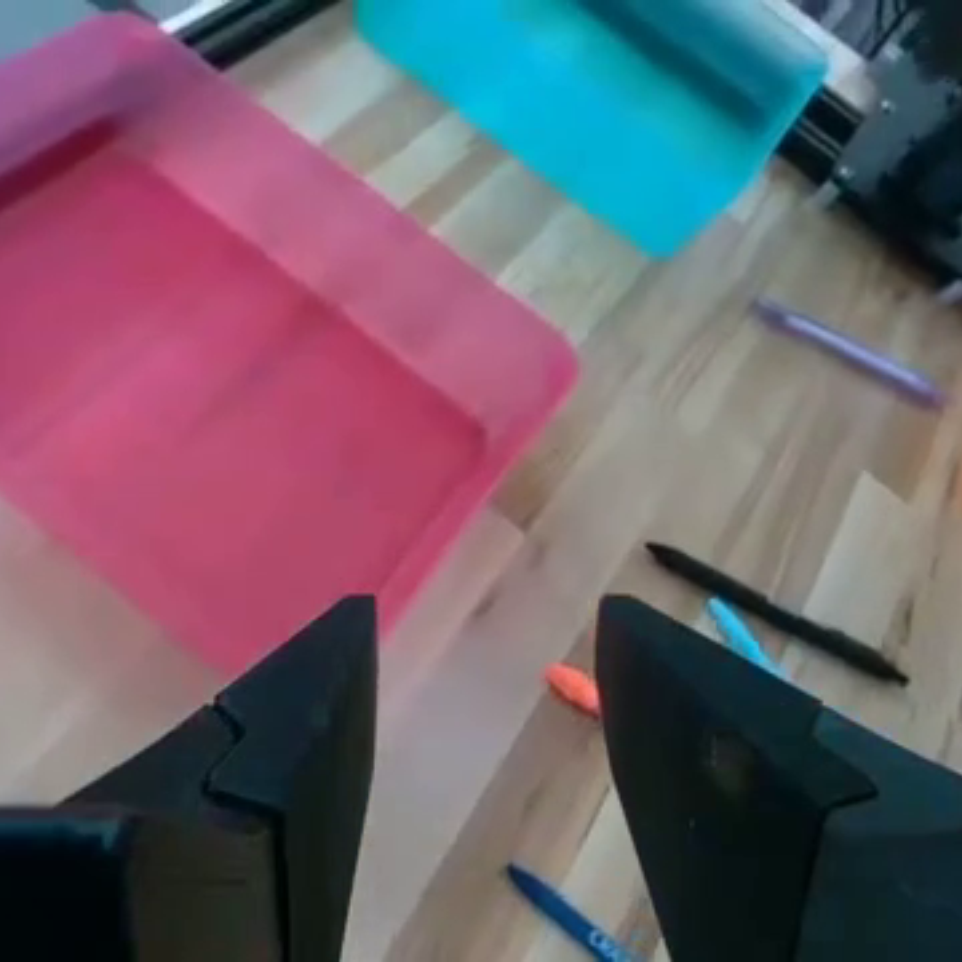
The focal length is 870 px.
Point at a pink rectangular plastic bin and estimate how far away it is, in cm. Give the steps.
Location: (199, 348)
Opposite edges: (5, 495), (286, 128)
Span in the image = sqrt((286 - 5)^2 + (495 - 128)^2) = 462 px
True span ≈ 19.2 cm
Depth = focal length * true span / span in the image = 870 * 19.2 / 462 = 36.2 cm
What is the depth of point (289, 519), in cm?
36.2
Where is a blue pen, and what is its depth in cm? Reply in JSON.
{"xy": [551, 904], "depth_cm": 32.3}
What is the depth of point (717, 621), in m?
0.404
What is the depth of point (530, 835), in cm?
33.4
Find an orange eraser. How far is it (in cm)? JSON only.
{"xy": [573, 685], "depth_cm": 36.2}
